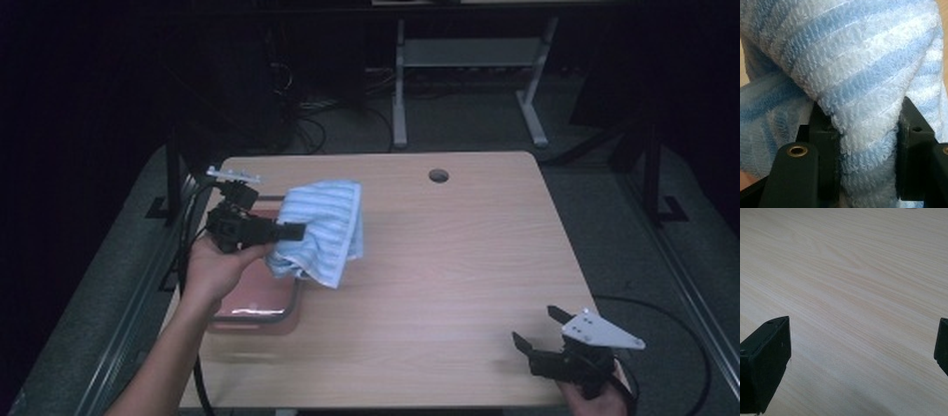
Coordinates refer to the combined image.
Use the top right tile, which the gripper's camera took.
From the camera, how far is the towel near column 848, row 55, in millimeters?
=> Its depth is about 81mm.
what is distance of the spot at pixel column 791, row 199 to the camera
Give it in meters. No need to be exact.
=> That's 0.05m.
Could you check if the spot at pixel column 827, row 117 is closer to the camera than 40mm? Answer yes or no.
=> No
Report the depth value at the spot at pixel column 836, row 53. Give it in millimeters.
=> Estimated at 81mm.
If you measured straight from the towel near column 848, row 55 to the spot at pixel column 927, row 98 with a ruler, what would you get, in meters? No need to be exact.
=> Estimated: 0.05m.
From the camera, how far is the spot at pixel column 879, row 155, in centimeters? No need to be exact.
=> Around 8cm.
